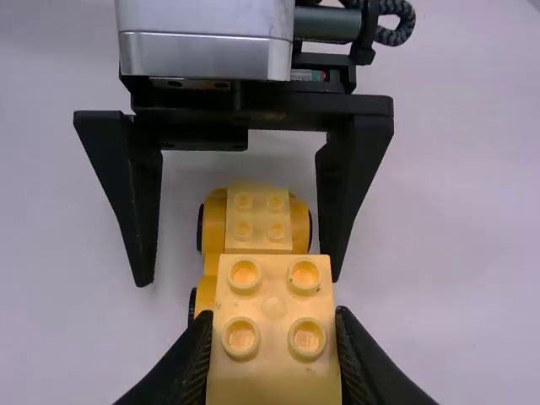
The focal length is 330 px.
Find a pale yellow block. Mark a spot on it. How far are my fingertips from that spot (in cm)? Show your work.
Where the fingertips would meet: at (273, 327), depth ≈ 9.5 cm
Pale yellow block: at (274, 350), depth ≈ 8.1 cm
Forward = object depth − fingertip depth = 8.1 − 9.5 = -1.4 cm
Right of the fingertips ≈ 0.0 cm
Down from the fingertips ≈ 0.1 cm
Distance = √(forward² + right² + down²) = √((-1.4)² + 0.0² + 0.1²) = 1.4 cm
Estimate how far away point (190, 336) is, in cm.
7.6
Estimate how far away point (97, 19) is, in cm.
30.1
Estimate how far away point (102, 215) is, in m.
0.194
